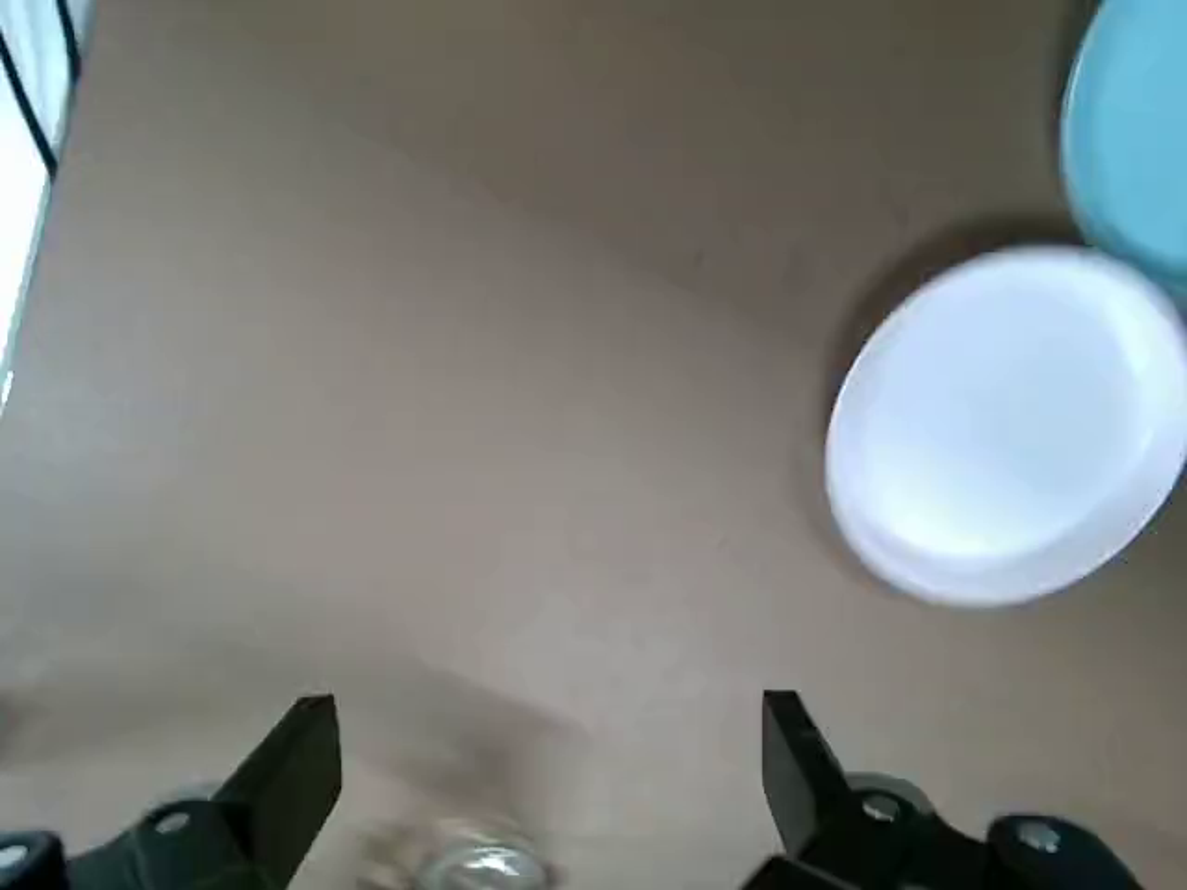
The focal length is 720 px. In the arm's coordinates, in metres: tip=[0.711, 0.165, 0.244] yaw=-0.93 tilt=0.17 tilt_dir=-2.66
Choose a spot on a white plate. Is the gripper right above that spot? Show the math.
White plate: at (1008, 431)
Going straight down, the gripper lands at: (592, 424)
Gap right in the image ≈ 0.218 m
Gap up in the image ≈ -0.003 m
Image right, in the arm's axes = (cos(yaw), sin(yaw)) = (cos(-0.93), sin(-0.93)) = (0.598, -0.802)
Image up, in the arm's axes = (-sin(yaw), cos(yaw)) = (0.802, 0.598)
Move = gap right × image right + gap up × image up = 0.218 × (0.598, -0.802) + (-0.003) × (0.802, 0.598) = (0.128, -0.177) m
New position = tip + move = (0.711, 0.165) + (0.128, -0.177) = (0.839, -0.012) m
Distance to move = √(0.128² + (-0.177)²) = 0.218 m
Lined up (within 0.02 m)? 0.218 ≥ 0.02, so no
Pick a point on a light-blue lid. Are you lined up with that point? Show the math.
Light-blue lid: at (1123, 152)
Going straight down, the gripper lands at: (592, 424)
Gap right in the image ≈ 0.250 m
Gap up in the image ≈ 0.131 m
Image right, in the arm's axes = (cos(yaw), sin(yaw)) = (cos(-0.93), sin(-0.93)) = (0.598, -0.802)
Image up, in the arm's axes = (-sin(yaw), cos(yaw)) = (0.802, 0.598)
Move = gap right × image right + gap up × image up = 0.250 × (0.598, -0.802) + 0.131 × (0.802, 0.598) = (0.255, -0.122) m
New position = tip + move = (0.711, 0.165) + (0.255, -0.122) = (0.966, 0.043) m
Distance to move = √(0.255² + (-0.122)²) = 0.283 m
Lined up (within 0.02 m)? 0.283 ≥ 0.02, so no
